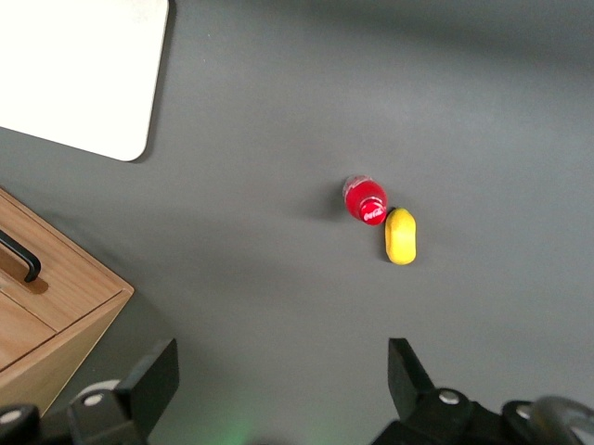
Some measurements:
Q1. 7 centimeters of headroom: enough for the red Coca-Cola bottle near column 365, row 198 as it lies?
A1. Nope

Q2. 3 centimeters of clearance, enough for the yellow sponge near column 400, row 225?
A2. Nope

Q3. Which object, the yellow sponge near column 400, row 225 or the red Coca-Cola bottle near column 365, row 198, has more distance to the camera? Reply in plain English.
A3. As for the yellow sponge near column 400, row 225 and the red Coca-Cola bottle near column 365, row 198, the farther away is the yellow sponge.

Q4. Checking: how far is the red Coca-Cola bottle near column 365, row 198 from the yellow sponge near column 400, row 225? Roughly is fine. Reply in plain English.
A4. The real-world distance between the red Coca-Cola bottle near column 365, row 198 and the yellow sponge near column 400, row 225 is approximately 14 centimeters.

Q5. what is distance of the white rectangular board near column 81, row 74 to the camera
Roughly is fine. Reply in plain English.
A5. The white rectangular board near column 81, row 74 is at a depth of 53 centimeters.

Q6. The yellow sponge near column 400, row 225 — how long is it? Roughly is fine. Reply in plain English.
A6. Based on the photo, the length of the yellow sponge near column 400, row 225 is estimated at 8 centimeters.

